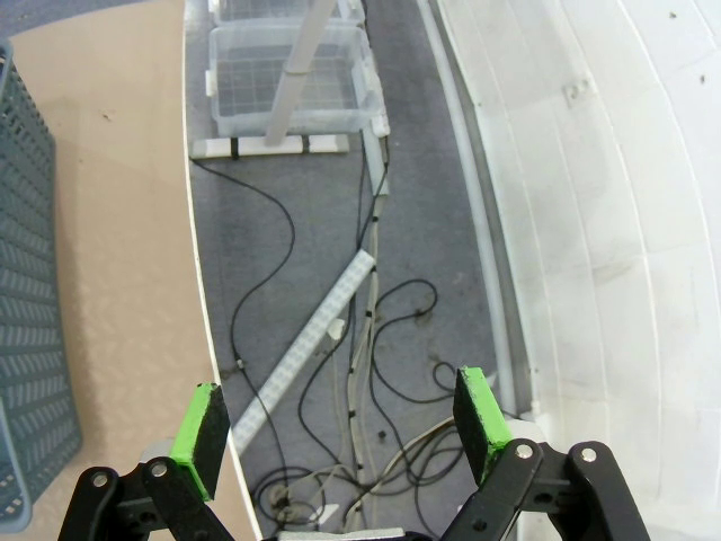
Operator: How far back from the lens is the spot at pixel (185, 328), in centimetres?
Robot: 29.4 centimetres
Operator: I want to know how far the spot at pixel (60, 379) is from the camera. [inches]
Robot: 9.3 inches
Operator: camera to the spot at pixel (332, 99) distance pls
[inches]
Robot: 51.5 inches
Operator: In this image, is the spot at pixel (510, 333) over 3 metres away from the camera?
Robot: no
